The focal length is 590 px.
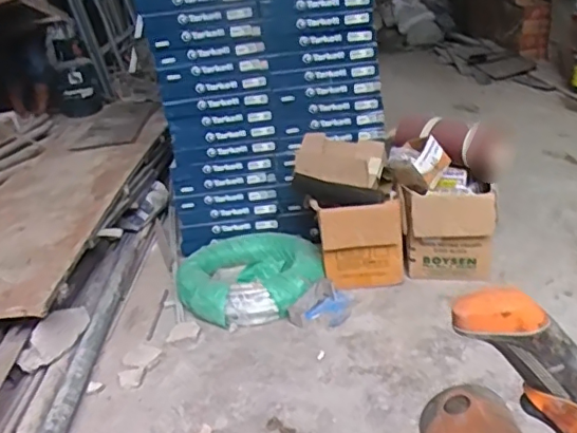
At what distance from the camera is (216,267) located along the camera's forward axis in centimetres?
184.3

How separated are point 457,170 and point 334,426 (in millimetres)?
838

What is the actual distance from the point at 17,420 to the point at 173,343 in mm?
398

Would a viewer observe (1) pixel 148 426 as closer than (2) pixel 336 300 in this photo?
Yes

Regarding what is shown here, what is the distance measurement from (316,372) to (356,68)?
0.92 m

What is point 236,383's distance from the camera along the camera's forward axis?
1.32 metres

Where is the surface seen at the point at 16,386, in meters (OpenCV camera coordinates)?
(-0.631, 0.394, 1.370)

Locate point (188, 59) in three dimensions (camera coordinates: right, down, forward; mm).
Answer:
(-293, -461, 1733)

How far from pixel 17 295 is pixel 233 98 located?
817 millimetres

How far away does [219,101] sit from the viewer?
1751 millimetres

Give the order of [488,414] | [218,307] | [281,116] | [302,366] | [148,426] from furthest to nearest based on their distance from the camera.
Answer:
1. [281,116]
2. [218,307]
3. [302,366]
4. [148,426]
5. [488,414]

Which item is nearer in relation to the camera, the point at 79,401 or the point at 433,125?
the point at 79,401

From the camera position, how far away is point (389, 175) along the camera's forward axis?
1631 millimetres

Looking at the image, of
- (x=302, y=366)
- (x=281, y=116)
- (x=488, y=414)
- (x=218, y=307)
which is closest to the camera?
(x=488, y=414)

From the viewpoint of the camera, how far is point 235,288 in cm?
155.7

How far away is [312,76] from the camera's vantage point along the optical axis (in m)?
1.78

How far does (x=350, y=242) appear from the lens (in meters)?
1.62

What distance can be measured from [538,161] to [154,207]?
5.181ft

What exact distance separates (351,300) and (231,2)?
0.91 meters

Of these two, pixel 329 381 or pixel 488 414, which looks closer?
pixel 488 414

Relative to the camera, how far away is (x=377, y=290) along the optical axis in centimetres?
165.6

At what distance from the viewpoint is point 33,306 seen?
127.9cm

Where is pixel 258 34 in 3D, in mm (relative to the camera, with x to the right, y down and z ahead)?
(-88, -533, 1728)
